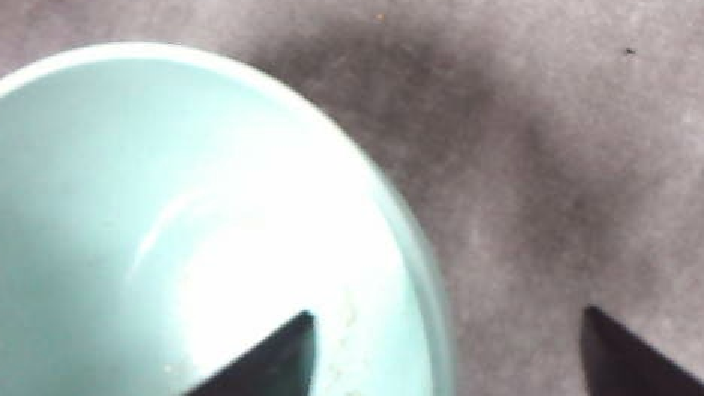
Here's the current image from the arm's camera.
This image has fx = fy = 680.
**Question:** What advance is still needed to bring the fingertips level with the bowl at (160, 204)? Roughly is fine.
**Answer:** 4 centimeters in the pointing direction.

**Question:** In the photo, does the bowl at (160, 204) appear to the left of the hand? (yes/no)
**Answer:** yes

